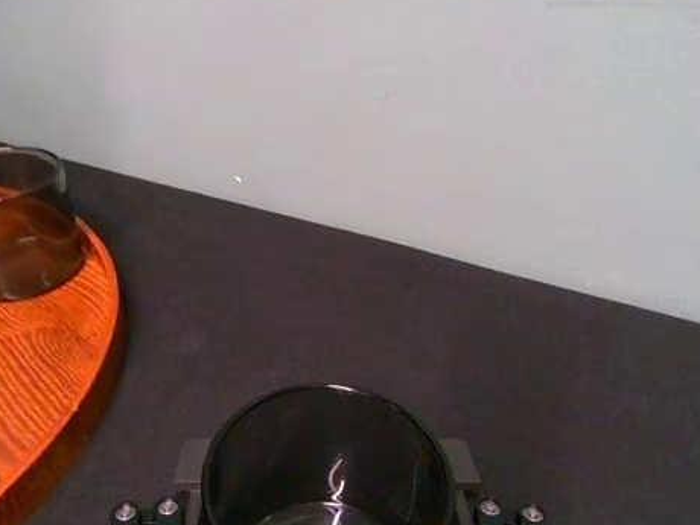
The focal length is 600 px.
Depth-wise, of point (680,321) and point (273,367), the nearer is point (273,367).
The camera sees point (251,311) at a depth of 30.7 centimeters.
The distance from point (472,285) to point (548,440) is 10.9 centimeters.
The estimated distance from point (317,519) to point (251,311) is 14.1 centimeters.
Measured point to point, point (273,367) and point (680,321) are 21.0 centimeters apart.
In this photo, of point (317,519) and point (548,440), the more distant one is point (548,440).
